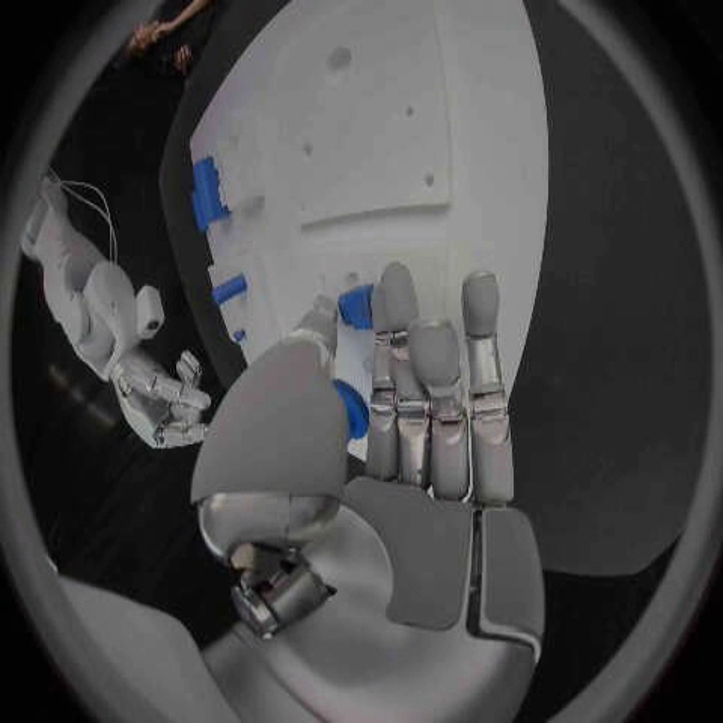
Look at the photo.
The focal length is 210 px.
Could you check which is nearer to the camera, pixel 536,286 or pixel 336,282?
pixel 536,286
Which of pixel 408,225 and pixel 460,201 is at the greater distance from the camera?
pixel 408,225
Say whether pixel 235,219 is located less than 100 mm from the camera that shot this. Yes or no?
No
